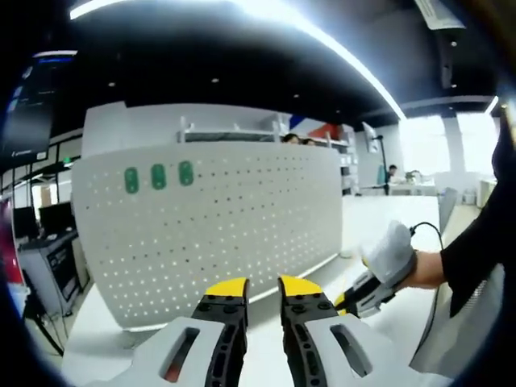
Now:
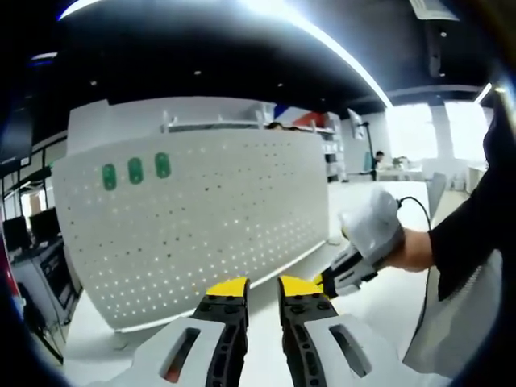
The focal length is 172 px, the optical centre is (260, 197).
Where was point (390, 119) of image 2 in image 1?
[403, 132]
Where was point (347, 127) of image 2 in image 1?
[362, 140]
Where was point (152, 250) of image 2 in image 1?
[170, 254]
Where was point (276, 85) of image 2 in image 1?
[292, 96]
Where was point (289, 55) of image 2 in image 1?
[305, 66]
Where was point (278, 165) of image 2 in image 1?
[296, 178]
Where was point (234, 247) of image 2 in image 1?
[250, 257]
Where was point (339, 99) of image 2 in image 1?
[354, 111]
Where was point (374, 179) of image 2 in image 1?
[387, 193]
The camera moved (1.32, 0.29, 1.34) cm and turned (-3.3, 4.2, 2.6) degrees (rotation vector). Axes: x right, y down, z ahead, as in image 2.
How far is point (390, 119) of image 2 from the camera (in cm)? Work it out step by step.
Match in image 1: (403, 132)
Lens distortion: too large to triangulate
Depth: about 371.5 cm
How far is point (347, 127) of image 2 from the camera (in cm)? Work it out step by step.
Match in image 1: (362, 140)
Lens distortion: too large to triangulate
Depth: about 460.7 cm
